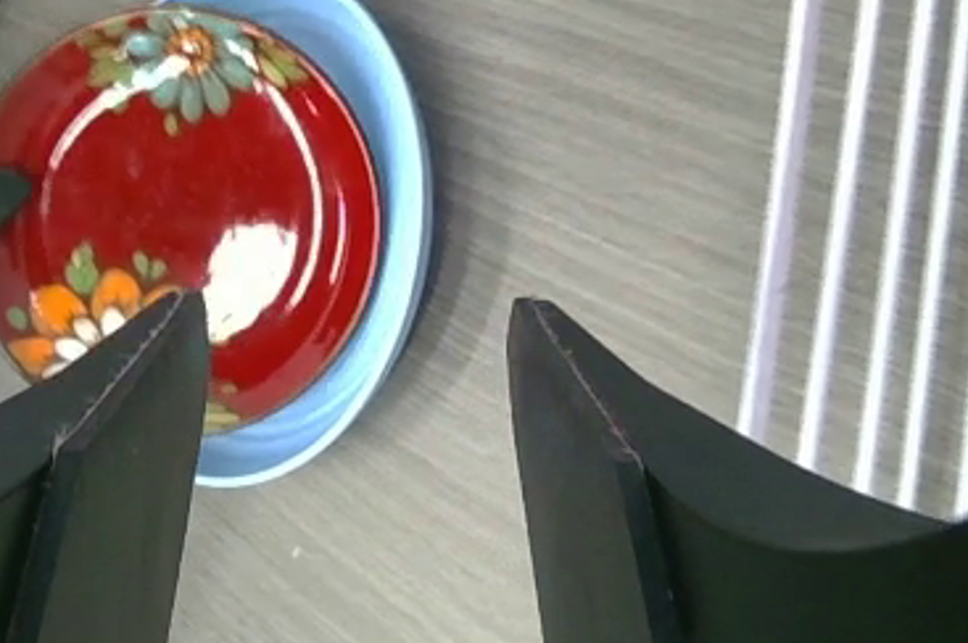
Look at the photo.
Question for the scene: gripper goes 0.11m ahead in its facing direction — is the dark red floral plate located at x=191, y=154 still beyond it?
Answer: Yep.
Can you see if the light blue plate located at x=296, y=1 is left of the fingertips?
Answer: Yep.
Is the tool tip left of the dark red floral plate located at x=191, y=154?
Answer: Nope.
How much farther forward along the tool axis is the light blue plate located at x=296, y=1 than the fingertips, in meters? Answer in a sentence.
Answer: Along where the gripper points, the separation between its tips and the light blue plate located at x=296, y=1 is 0.226m.
